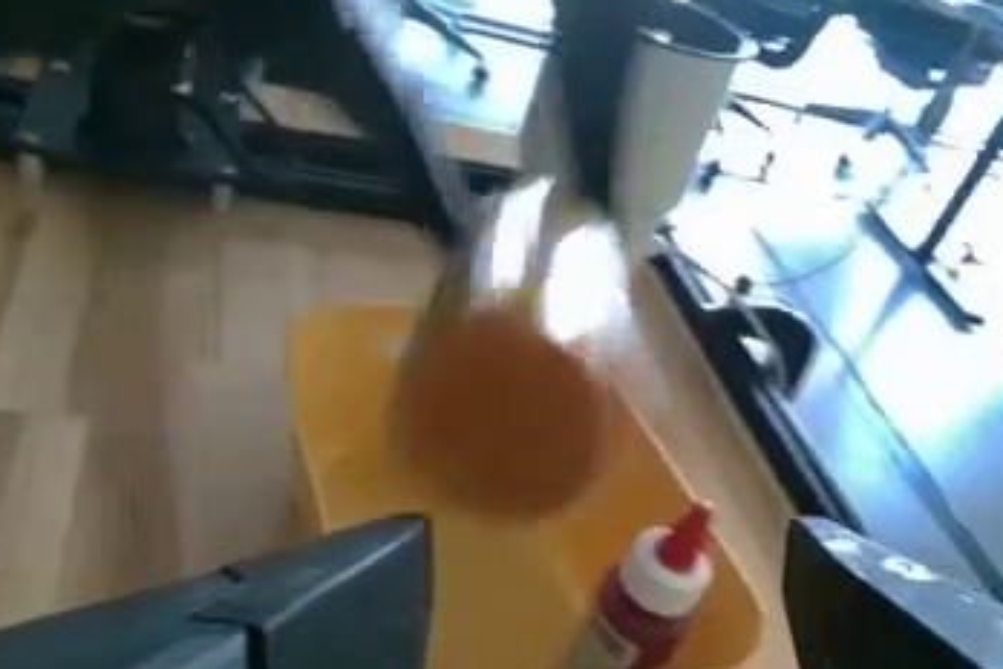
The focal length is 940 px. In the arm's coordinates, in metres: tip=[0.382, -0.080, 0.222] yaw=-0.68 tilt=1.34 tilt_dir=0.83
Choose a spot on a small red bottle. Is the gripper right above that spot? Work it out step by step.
Small red bottle: pixel (644, 595)
Where the gripper would land: below the picture
Gap right in the picture ~ 0.067 m
Gap up in the picture ~ 0.139 m
Picture right, in the arm's axes = (cos(yaw), sin(yaw)) = (cos(-0.68), sin(-0.68)) = (0.778, -0.629)
Picture up, in the arm's axes = (-sin(yaw), cos(yaw)) = (0.629, 0.778)
Move = gap right * picture right + gap up * picture up = 0.067 * (0.778, -0.629) + 0.139 * (0.629, 0.778) = (0.140, 0.066) m
New position = tip + move = (0.382, -0.080) + (0.140, 0.066) = (0.522, -0.014) m
Distance to move = sqrt(0.140**2 + 0.066**2) = 0.155 m
Lined up (within 0.02 m)? 0.155 >= 0.02, so no
